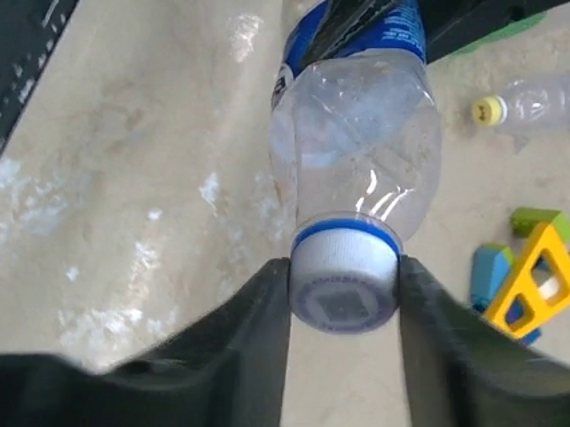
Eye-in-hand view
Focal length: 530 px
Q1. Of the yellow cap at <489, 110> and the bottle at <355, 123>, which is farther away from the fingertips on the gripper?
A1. The yellow cap

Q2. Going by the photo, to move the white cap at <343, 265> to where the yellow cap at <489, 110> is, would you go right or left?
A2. Right

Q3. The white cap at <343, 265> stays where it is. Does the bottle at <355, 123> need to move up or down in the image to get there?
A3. Down

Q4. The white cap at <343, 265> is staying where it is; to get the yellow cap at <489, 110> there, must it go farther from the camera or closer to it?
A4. Closer

